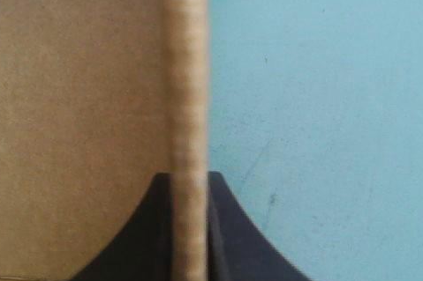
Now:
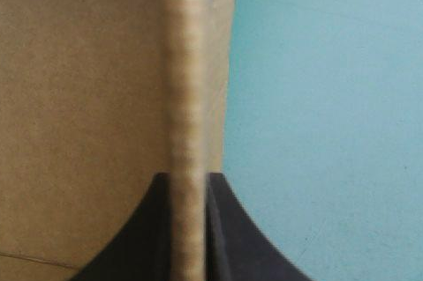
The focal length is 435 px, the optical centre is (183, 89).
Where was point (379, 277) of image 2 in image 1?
[224, 149]
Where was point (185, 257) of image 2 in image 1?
moved
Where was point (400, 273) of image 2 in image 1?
[242, 144]
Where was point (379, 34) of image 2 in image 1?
out of view
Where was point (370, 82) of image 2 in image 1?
out of view
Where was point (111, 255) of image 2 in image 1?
on the gripper
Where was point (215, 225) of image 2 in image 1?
on the gripper
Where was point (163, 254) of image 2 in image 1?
on the gripper
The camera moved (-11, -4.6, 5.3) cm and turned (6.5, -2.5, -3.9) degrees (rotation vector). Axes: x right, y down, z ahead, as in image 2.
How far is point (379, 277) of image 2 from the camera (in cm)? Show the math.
Match in image 1: (224, 149)
Lens distortion: small
Corrected for the turn = (224, 149) rotated by (-6.5, 2.5, 3.9) degrees = (238, 204)
Parallax in x = 238 - 379 = -141 px
Pixels from centre = 238 - 183 = 55 px
Depth = (focal length * move right - pixels from centre * move ahead) / parallax = (435 * (-11) - 55 * 5.3) / (-141) = (-4785 - 291.5) / (-141) = -5076.5 / (-141) = 36.0 cm
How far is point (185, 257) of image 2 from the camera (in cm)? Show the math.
Match in image 1: it moved, so can't triangulate
Depth by eye: about 10.6 cm
